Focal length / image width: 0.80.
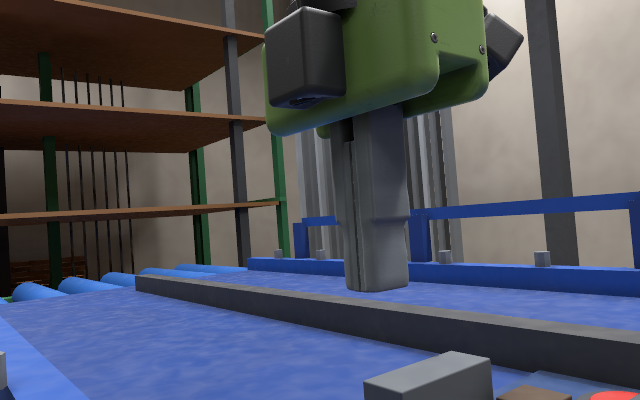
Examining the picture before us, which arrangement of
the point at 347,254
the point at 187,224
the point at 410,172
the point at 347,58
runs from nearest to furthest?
the point at 347,58 < the point at 347,254 < the point at 410,172 < the point at 187,224

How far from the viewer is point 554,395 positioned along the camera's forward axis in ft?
1.588

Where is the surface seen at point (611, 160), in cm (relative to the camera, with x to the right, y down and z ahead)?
(236.9, -32.1, 416.9)

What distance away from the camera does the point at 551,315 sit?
3.435 ft

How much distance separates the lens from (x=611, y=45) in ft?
13.571

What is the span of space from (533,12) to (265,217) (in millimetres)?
4858

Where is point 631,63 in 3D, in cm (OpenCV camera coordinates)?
(244.4, -107.1, 402.5)

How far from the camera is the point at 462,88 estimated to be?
21.6cm

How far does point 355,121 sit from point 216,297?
1.313m

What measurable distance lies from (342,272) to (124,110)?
2309mm

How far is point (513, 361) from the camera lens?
2.380 ft

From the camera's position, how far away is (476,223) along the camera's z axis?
521.4 centimetres

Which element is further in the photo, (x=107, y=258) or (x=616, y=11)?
(x=107, y=258)

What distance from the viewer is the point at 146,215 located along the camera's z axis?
14.761 ft

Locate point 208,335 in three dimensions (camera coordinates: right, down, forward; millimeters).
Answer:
(-239, 291, 1101)

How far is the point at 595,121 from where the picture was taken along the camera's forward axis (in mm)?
4257

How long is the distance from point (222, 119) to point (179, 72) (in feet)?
4.357

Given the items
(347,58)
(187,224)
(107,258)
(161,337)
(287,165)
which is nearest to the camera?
(347,58)

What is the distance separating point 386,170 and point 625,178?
14.932ft

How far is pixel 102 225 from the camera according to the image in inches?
227.67

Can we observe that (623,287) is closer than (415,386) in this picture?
No

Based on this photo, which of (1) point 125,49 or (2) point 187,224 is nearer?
(1) point 125,49

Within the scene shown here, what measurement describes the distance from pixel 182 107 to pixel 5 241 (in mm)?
2702
